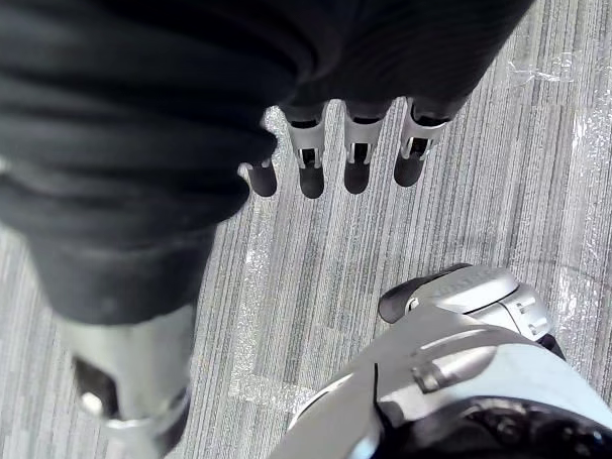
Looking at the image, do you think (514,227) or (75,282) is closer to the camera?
(75,282)

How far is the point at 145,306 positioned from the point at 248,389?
0.622 m

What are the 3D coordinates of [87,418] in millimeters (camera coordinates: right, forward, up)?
(-504, 679, -436)

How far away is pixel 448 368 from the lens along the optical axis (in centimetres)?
11.4

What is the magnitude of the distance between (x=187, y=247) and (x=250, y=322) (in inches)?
22.78

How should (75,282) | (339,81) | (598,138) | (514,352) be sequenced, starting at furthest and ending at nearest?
(598,138)
(514,352)
(339,81)
(75,282)

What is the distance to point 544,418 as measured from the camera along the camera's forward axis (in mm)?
91

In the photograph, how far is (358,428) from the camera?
0.326 feet

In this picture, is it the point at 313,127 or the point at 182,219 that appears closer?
the point at 182,219

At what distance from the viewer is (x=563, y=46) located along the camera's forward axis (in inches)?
20.93

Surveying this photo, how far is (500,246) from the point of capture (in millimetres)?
525

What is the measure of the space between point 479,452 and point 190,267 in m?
0.098

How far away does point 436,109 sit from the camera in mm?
112

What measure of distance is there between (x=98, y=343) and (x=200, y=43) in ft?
0.210

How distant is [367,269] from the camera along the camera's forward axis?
568 mm

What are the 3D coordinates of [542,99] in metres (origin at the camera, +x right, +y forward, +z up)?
(0.409, 0.533, 0.225)

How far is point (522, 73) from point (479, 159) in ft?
0.555

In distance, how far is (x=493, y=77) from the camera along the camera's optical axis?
1.821 feet

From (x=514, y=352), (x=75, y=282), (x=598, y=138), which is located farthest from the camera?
(x=598, y=138)

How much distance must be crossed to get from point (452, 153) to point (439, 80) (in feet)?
1.744

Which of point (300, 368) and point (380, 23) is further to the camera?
point (300, 368)

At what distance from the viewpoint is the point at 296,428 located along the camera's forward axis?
11.7 centimetres

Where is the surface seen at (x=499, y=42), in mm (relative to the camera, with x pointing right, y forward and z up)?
(46, 74, 45)
